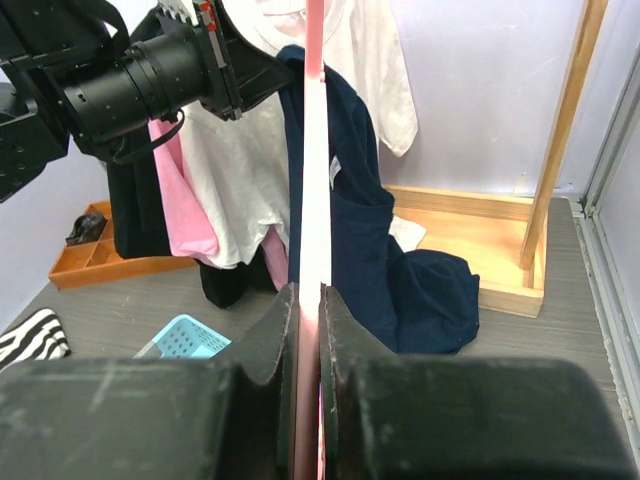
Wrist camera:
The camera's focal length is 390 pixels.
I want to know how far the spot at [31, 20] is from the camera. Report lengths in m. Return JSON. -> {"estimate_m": 0.246}
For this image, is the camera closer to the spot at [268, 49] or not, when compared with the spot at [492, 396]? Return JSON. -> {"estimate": false}
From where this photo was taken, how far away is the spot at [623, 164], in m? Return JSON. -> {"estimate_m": 0.700}
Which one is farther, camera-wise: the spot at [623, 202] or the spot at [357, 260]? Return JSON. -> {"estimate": "spot at [623, 202]"}
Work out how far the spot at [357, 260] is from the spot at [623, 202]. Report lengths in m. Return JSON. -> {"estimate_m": 0.539}
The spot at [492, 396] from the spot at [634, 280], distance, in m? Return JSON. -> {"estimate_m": 0.792}
